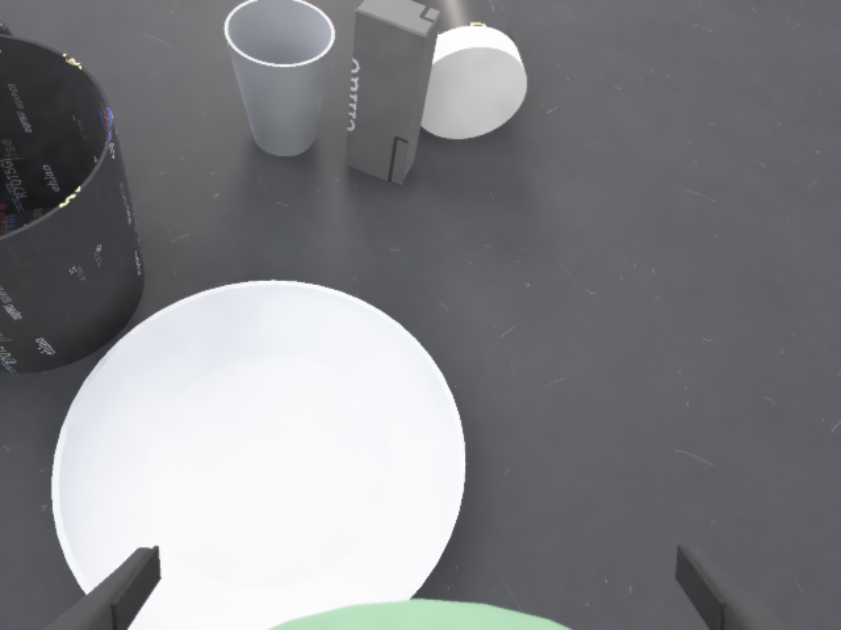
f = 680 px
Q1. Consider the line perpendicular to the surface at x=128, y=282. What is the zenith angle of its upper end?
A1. ~85 degrees

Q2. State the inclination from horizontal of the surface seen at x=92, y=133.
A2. ~86 degrees

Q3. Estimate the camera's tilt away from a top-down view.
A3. ~32 degrees

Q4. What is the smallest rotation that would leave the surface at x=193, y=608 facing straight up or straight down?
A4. ~25 degrees

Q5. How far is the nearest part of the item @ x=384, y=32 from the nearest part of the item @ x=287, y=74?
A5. ~1.3 cm

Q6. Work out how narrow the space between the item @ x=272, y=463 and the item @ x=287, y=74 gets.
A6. ~8.5 cm

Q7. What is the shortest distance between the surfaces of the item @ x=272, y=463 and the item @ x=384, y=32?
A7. ~8.2 cm

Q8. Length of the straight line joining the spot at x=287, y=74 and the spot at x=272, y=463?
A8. ~16.4 cm

